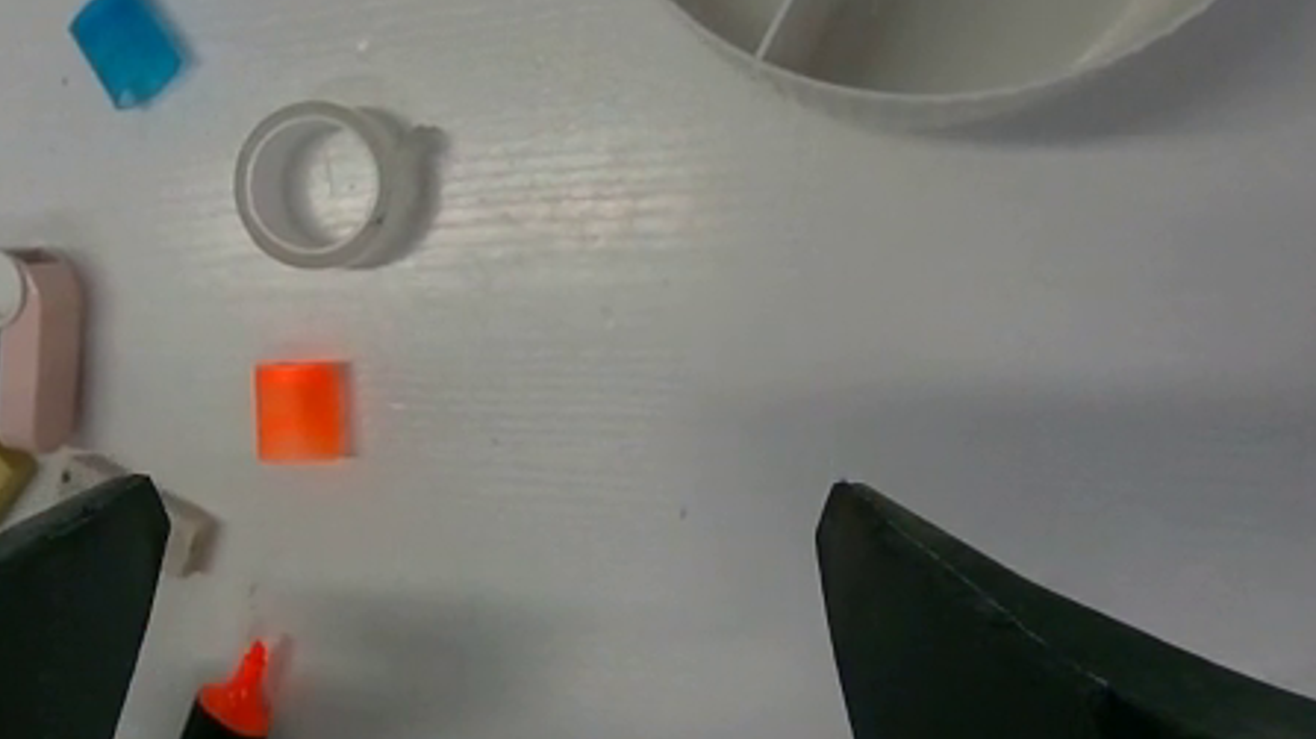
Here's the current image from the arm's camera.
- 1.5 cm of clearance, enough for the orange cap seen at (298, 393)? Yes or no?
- no
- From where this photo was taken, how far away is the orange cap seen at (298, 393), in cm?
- about 36.0 cm
